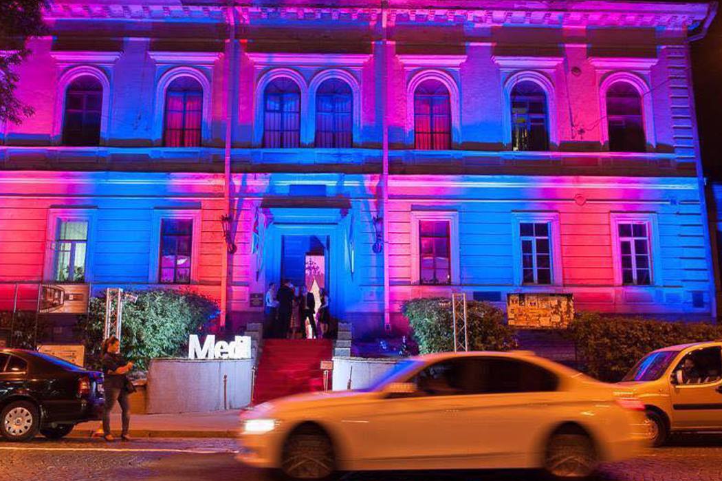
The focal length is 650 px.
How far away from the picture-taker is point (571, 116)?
2251 centimetres

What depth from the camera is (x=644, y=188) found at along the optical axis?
2216 cm

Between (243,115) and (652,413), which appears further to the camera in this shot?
(243,115)

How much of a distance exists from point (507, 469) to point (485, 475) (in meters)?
0.50

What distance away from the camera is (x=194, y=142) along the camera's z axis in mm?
22160

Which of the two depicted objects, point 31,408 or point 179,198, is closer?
point 31,408

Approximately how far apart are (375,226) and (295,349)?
191 inches

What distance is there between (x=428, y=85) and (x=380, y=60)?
187 cm

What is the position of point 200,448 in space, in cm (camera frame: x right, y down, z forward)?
(-272, 352, 1117)

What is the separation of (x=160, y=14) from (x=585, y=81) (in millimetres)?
14881

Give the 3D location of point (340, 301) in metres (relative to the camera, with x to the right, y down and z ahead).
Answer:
(-0.66, 1.98, 21.30)

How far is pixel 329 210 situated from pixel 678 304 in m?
11.9

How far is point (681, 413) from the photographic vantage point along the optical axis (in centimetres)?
1145

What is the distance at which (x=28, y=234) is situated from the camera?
21.3 meters

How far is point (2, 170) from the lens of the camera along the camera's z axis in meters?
21.4

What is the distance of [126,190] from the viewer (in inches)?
849

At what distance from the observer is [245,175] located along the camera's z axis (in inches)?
847

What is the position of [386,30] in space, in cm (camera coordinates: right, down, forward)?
(86, -723, 2231)

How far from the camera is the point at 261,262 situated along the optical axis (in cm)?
2122

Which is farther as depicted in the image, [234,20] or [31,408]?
[234,20]

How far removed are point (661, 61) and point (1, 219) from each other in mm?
23141
